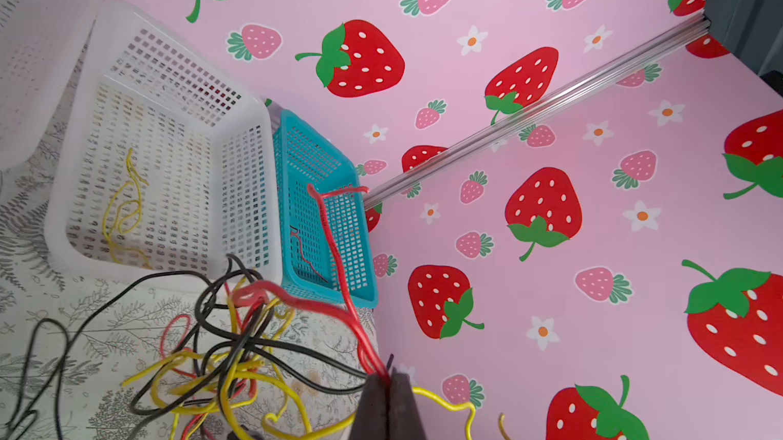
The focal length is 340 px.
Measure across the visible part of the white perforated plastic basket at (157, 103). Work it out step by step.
Physical span ≈ 29.1 cm
Edge pixels: (64, 139), (272, 141)
Apparent span = √((272 − 64)² + (141 − 139)²) = 208 px
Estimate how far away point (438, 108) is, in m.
0.856
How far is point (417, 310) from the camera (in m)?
0.886
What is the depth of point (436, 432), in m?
0.761
